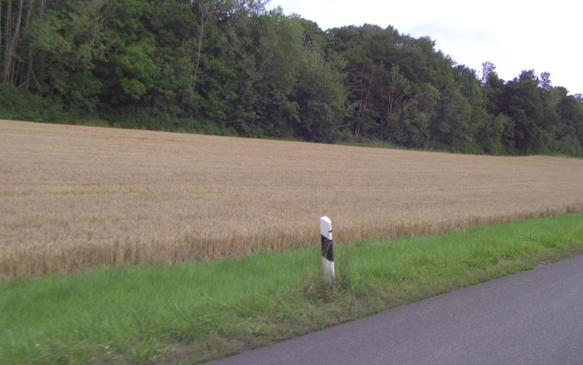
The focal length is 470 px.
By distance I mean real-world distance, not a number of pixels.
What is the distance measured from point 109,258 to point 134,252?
485 millimetres

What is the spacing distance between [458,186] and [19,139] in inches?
1137

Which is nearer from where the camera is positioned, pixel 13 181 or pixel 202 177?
pixel 13 181

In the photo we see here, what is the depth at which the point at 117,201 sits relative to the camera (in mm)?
14113

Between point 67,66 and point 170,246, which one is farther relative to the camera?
point 67,66

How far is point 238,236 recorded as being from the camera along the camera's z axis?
11.5 meters

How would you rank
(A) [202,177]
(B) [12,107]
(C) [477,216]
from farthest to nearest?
(B) [12,107] > (A) [202,177] > (C) [477,216]

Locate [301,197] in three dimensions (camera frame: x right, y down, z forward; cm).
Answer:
(41, 59, 1892)

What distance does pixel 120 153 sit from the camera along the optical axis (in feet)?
95.3

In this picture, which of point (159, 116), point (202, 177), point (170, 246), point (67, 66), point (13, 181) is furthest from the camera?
point (159, 116)

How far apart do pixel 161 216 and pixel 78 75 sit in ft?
165

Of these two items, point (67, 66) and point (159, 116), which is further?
point (159, 116)

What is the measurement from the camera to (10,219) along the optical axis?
10817mm

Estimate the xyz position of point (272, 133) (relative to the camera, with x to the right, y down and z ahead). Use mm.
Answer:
(-3120, -7941, 79873)

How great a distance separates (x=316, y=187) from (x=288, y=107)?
55.1m

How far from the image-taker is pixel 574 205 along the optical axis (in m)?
26.9

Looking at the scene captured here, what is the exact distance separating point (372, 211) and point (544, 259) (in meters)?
9.39

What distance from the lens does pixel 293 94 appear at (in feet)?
255

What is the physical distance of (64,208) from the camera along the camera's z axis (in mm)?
12618

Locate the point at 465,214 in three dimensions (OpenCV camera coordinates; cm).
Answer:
(703, 123, 1895)

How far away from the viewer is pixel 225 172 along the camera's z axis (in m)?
24.2

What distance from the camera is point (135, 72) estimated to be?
5704 cm

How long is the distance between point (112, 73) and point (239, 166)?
38912 mm
